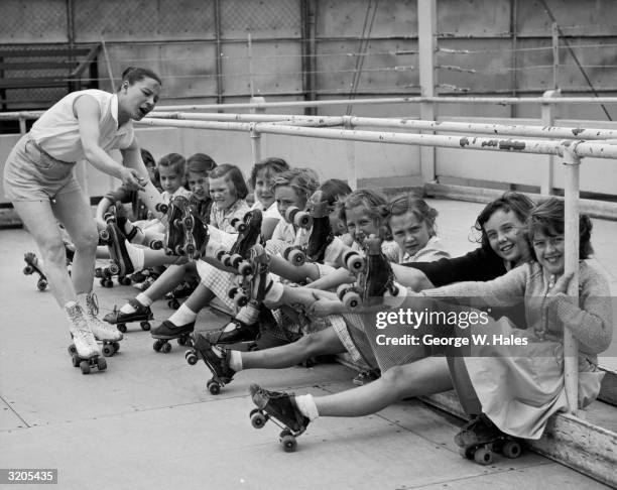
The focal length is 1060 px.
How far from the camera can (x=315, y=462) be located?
11.7ft

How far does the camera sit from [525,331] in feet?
11.7

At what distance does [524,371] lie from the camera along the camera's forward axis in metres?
3.46

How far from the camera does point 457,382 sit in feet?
11.8

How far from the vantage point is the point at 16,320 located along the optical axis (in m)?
6.12

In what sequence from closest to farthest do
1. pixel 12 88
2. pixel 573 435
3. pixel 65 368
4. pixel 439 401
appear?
pixel 573 435 → pixel 439 401 → pixel 65 368 → pixel 12 88

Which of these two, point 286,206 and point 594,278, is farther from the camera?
point 286,206

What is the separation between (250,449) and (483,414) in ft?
2.70

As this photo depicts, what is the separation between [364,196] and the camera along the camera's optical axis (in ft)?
14.4

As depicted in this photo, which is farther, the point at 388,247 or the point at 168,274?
the point at 168,274

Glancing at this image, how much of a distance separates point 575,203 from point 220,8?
45.6ft

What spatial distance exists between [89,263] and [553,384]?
2.65 meters

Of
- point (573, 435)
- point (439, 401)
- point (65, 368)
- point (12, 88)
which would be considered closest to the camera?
point (573, 435)

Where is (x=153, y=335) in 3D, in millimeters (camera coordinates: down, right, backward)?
(446, -765, -5227)

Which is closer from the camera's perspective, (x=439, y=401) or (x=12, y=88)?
(x=439, y=401)

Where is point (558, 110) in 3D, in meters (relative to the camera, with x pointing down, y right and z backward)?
(-2.17, 4.03, -17.06)

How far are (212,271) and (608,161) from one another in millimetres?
4834

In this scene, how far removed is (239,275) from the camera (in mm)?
4598

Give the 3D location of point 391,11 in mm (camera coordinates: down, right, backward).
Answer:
(-3865, 1377, -17500)

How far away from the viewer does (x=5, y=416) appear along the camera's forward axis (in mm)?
4172

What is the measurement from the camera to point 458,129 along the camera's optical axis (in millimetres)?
4750

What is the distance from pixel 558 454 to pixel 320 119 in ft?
9.80

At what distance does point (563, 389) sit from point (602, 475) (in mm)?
331
